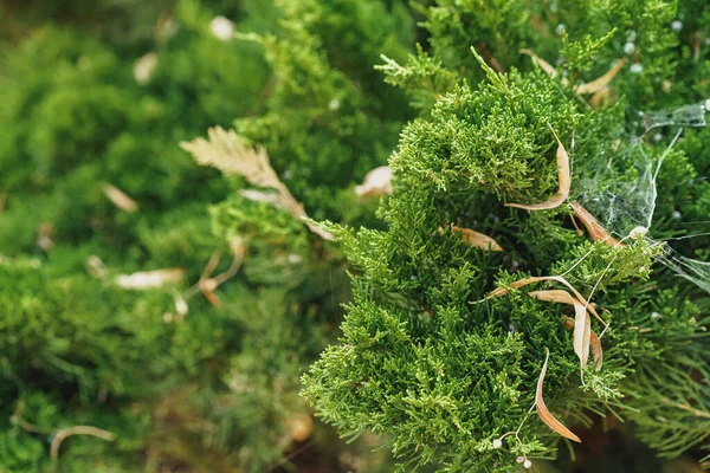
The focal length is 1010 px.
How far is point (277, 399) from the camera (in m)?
0.707
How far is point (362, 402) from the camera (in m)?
0.539
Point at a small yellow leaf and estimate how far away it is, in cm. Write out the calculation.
Position in the image: (546, 410)
Edge pixels: (544, 349), (569, 439)
Apparent span = √((569 − 544)² + (439 − 349)²) = 93 px
Real span ≈ 4.9 cm
Depth = focal length × real span / apparent span = 1010 × 4.9 / 93 = 53.2 cm
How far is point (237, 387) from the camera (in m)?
0.709
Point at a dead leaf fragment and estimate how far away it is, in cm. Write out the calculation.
Position in the image: (249, 168)
Edge pixels: (197, 138), (333, 235)
Apparent span = √((333 − 197)² + (235 − 138)²) = 167 px
Real span ≈ 10.8 cm
Depth = focal length × real span / apparent span = 1010 × 10.8 / 167 = 65.3 cm
